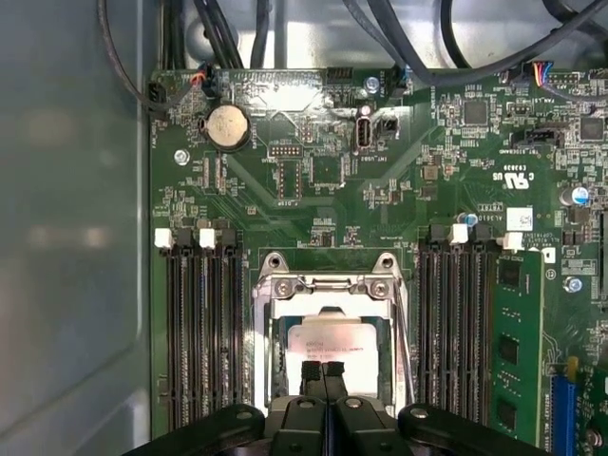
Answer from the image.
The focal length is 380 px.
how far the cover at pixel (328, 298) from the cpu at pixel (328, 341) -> Straight line: 20 millimetres.
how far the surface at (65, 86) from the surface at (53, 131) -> Straight line: 17 millimetres.
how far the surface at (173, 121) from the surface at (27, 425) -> Straight line: 138 millimetres.
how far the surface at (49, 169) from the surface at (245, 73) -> Straight line: 105 millimetres.
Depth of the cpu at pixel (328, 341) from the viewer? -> About 180 millimetres from the camera.
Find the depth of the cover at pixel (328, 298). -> Somewhere near 182 millimetres.
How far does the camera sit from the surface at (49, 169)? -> I'd say 119 millimetres.
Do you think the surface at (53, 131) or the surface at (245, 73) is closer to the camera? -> The surface at (53, 131) is in front.
